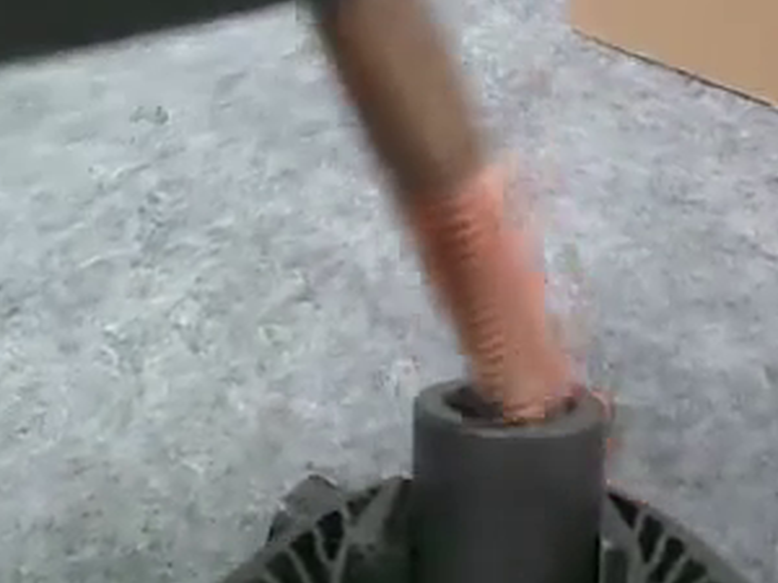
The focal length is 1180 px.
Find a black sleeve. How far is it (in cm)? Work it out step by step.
Pixel: (499, 576)
Edges: (411, 576), (600, 576)
Span in the image = 600 - 411 = 189 px
Physical span ≈ 1.9 cm
Depth = focal length × physical span / span in the image = 1180 × 1.9 / 189 = 11.9 cm
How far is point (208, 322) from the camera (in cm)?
27.9
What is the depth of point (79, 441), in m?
0.261
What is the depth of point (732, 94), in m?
0.323
